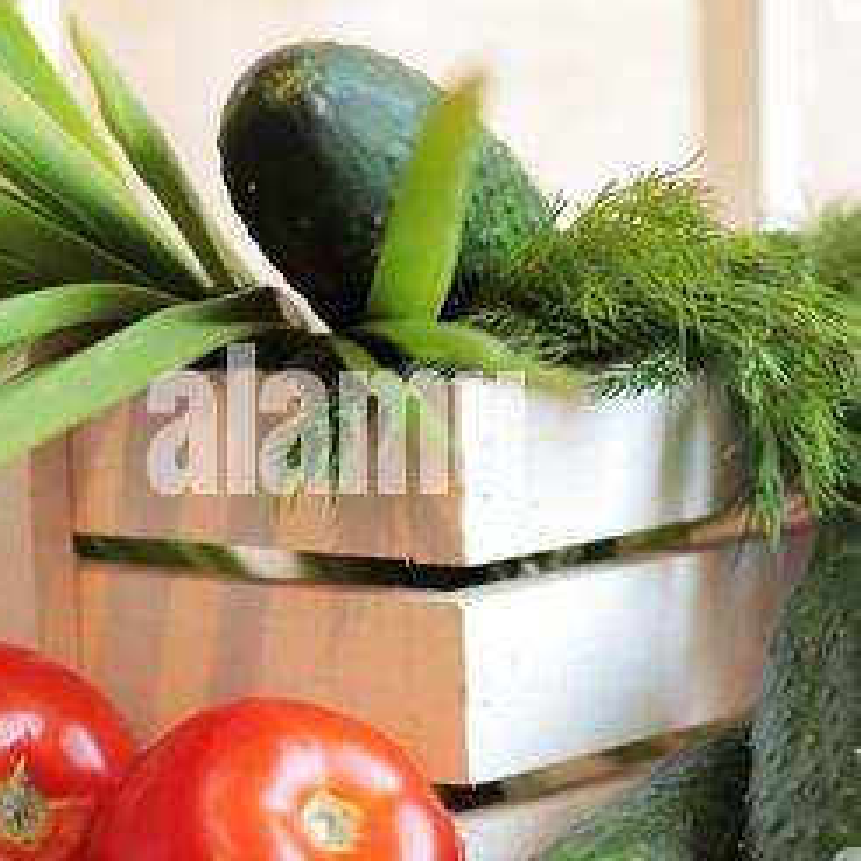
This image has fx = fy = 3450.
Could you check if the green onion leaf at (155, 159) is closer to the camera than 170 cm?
yes

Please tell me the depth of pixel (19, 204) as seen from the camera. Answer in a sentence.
The camera is 76.3 cm from pixel (19, 204).

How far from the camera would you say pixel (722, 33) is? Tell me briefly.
102.5 cm, roughly.

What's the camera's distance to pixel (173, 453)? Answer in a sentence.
The camera is 78.1 cm from pixel (173, 453).

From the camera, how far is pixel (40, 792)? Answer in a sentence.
The depth is 73.0 cm.

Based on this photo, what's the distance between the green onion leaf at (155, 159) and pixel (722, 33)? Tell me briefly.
approx 28.9 cm

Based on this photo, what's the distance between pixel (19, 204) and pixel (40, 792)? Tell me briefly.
About 13.1 cm, straight-line.

